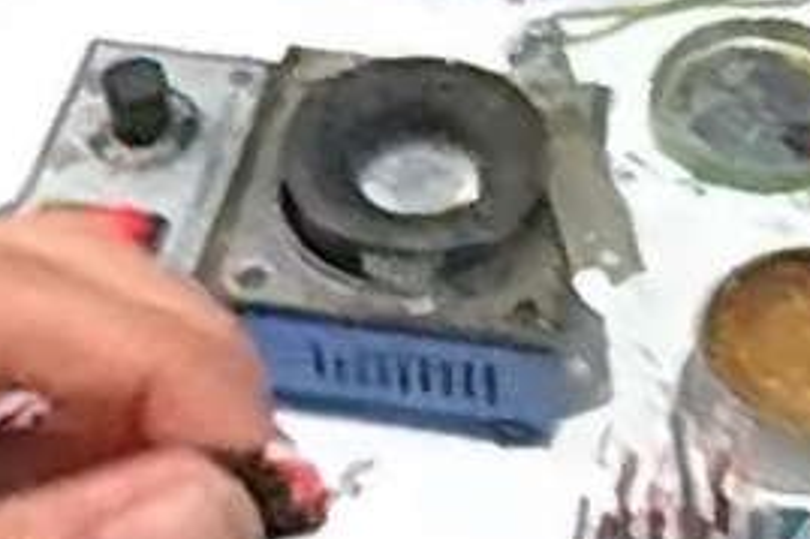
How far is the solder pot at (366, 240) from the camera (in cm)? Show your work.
Opposite edges: (30, 173), (631, 272)
True size ≈ 16.3 cm
Size in pixels = sqrt((631 - 30)^2 + (272 - 173)^2) = 609 px
Focal length ≈ 2060 px
Distance = focal length * true size / size in pixels = 2060 * 16.3 / 609 = 55.1 cm
